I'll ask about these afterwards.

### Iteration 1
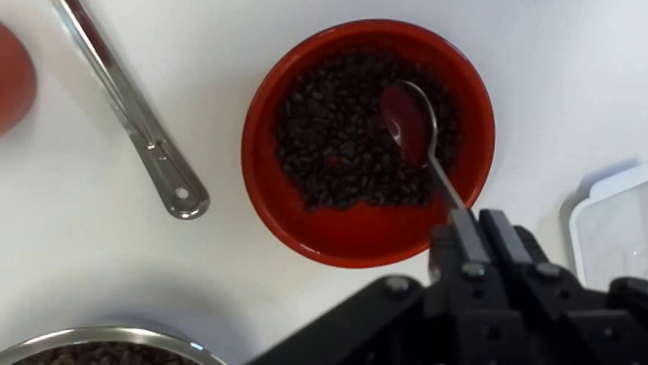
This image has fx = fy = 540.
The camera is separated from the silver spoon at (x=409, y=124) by 276 mm.
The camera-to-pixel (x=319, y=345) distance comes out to 102 mm.
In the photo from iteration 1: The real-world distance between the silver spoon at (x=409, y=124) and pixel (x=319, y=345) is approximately 190 mm.

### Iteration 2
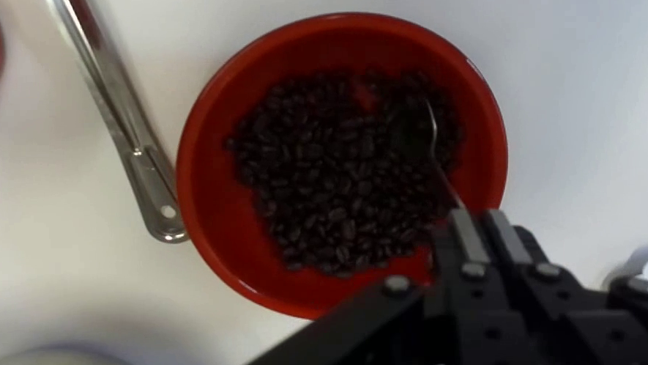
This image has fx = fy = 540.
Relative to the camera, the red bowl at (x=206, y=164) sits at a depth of 274 mm.

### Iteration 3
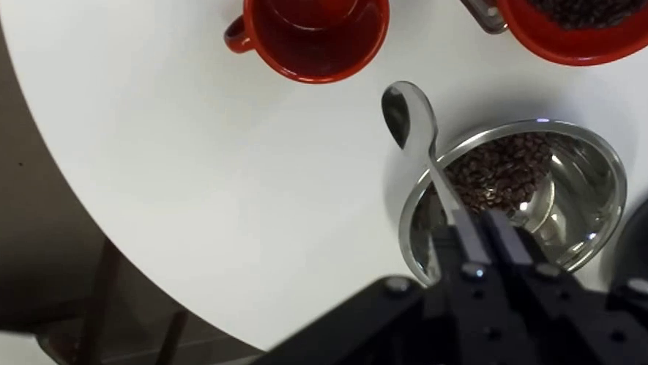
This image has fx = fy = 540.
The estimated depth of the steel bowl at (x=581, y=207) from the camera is 468 mm.
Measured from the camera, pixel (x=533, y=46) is 381 mm away.
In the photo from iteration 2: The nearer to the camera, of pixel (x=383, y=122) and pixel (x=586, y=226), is pixel (x=383, y=122).
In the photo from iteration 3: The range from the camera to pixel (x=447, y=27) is 427 mm.
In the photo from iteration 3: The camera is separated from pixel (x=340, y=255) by 562 mm.
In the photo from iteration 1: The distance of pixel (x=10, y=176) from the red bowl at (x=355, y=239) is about 227 mm.
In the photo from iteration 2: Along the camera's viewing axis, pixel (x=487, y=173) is 271 mm out.
